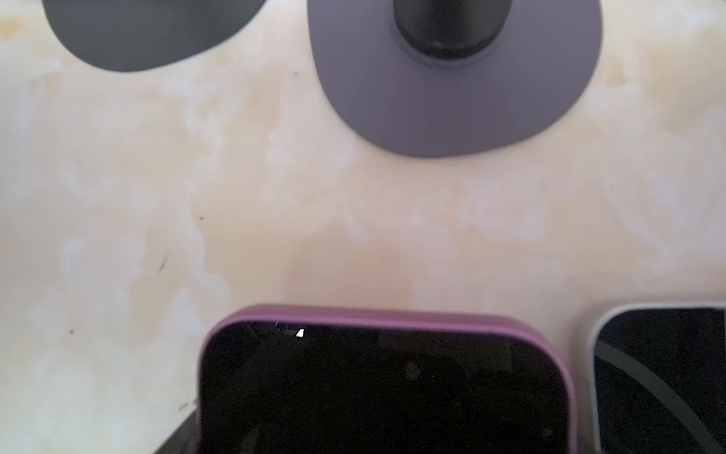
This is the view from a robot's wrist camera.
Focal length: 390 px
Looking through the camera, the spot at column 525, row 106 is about 10.5 centimetres away.
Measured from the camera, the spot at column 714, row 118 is 10.0 centimetres away.
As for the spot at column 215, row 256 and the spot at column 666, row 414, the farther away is the spot at column 215, row 256.
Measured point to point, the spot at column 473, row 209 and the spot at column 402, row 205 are 1.9 centimetres apart.
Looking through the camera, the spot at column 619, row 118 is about 10.3 centimetres away.
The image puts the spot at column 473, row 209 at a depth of 10.5 centimetres.
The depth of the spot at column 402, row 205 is 10.7 centimetres.
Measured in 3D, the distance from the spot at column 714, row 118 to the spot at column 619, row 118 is 2.4 centimetres.
